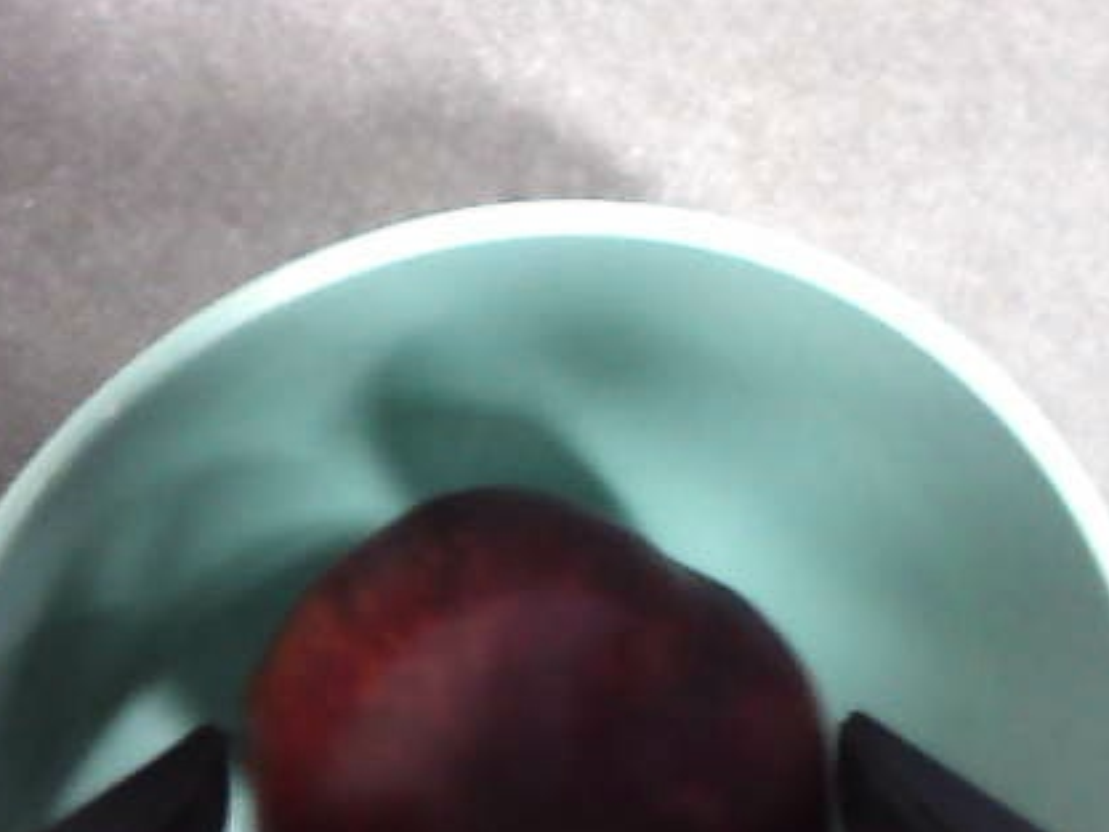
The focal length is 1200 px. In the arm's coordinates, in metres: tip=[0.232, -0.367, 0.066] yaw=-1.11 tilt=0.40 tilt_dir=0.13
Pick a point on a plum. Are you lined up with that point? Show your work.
Plum: pixel (543, 825)
Going straight down, the gripper lands at: (548, 753)
Error right in the picture ≈ -0.004 m
Error up in the picture ≈ 0.001 m
Picture right, in the arm's axes = (cos(yaw), sin(yaw)) = (cos(-1.11), sin(-1.11)) = (0.445, -0.896)
Picture up, in the arm's axes = (-sin(yaw), cos(yaw)) = (0.896, 0.445)
Move = error right × picture right + error up × picture up = -0.004 × (0.445, -0.896) + 0.001 × (0.896, 0.445) = (-0.001, 0.004) m
New position = tip + move = (0.232, -0.367) + (-0.001, 0.004) = (0.231, -0.363) m
Length of the move = √((-0.001)² + 0.004²) = 0.004 m
Lined up (within 0.02 m)? 0.004 < 0.02, so yes
